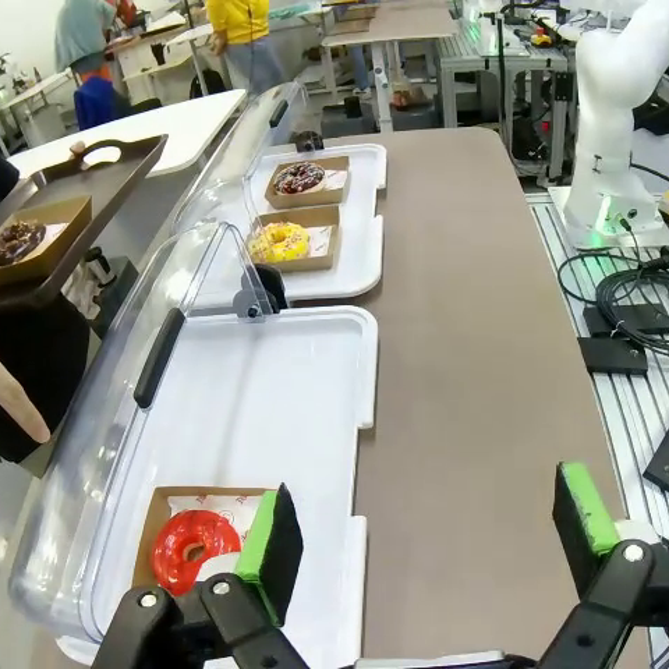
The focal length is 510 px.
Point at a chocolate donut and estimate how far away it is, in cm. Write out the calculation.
Position in the image: (298, 177)
Edges: (275, 185), (323, 169)
Size in pixels = √((323 - 275)² + (185 - 169)²) = 51 px
True size ≈ 9.0 cm
Distance from the camera = focal length · true size / size in pixels = 510 · 9.0 / 51 = 90.0 cm
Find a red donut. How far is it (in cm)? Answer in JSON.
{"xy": [193, 537], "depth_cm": 42.1}
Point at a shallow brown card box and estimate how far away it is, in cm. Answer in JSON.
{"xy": [317, 216], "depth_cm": 79.4}
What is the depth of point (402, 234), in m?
0.766
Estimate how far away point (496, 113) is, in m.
2.808
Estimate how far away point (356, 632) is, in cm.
36.4
